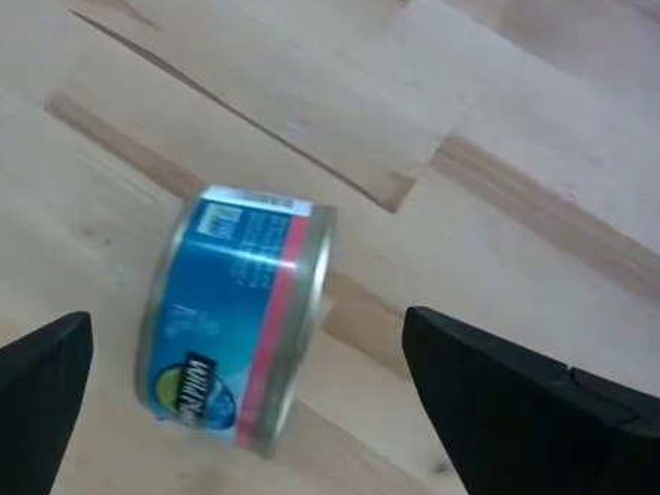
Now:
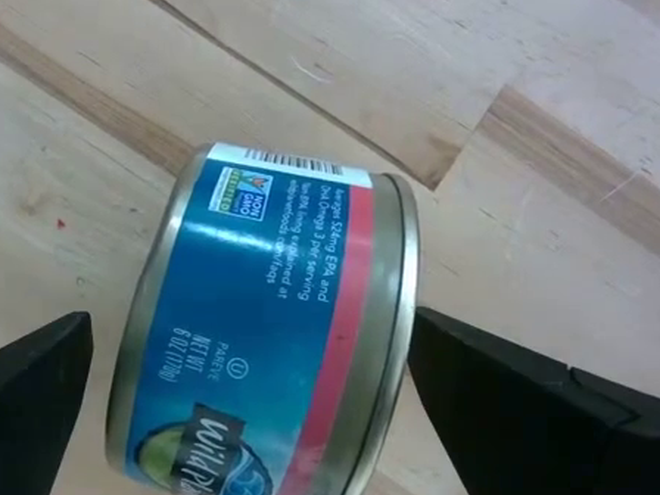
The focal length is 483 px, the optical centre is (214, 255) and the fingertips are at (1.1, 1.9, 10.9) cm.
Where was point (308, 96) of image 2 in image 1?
[295, 144]
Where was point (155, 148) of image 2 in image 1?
[180, 185]
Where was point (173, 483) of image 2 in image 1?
[176, 408]
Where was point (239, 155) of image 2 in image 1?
[224, 195]
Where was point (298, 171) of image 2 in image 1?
[260, 205]
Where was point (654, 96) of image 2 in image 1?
[576, 137]
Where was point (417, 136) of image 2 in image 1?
[380, 172]
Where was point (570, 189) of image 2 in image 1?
[507, 209]
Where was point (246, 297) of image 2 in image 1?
[218, 285]
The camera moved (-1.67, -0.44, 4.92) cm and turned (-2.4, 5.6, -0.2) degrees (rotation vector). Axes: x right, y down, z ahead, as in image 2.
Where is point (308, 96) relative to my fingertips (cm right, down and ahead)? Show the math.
In image 1: (295, 144)
Lens distortion: small
Without the rotation = (295, 144) rotated by (2.4, -5.6, 0.2) degrees = (248, 124)
Parallax in x = 248 - 308 = -60 px
Pixels from centre = 248 - 214 = 34 px
Depth = (focal length * move right - pixels from centre * move ahead) / parallax = (483 * (-1.67) - 34 * 4.92) / (-60) = (-806.61 - 167.28) / (-60) = -973.89 / (-60) = 16.2 cm
Right of the camera = (x - centre x) * depth / focal length = (308 - 214) * 16.2 / 483 = 3.2 cm
Down from the camera = (y - centre y) * depth / focal length = (96 - 255) * 16.2 / 483 = -5.3 cm
From the fingertips = (right, down, depth) - fingertips = (3.2, -5.3, 16.2) - (1.1, 1.9, 10.9) = (2.1, -7.2, 5.3) cm
Is that point where the fingertips would close? no
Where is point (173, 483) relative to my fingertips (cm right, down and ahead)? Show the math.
In image 1: (176, 408)
Lens distortion: small
Without the rotation = (176, 408) rotated by (2.4, -5.6, 0.2) degrees = (128, 388)
Parallax in y = 388 - 483 = -95 px
Pixels from centre = 388 - 255 = 133 px
Depth = (focal length * move down - pixels from centre * move ahead) / parallax = (483 * (-0.44) - 133 * 4.92) / (-95) = (-212.52 - 654.36) / (-95) = -866.88 / (-95) = 9.1 cm
Right of the camera = (x - centre x) * depth / focal length = (173 - 214) * 9.1 / 483 = -0.8 cm
Down from the camera = (y - centre y) * depth / focal length = (483 - 255) * 9.1 / 483 = 4.3 cm
From the fingertips = (right, down, depth) - fingertips = (-0.8, 4.3, 9.1) - (1.1, 1.9, 10.9) = (-1.9, 2.4, -1.8) cm
Is that point where the fingertips would close? maybe
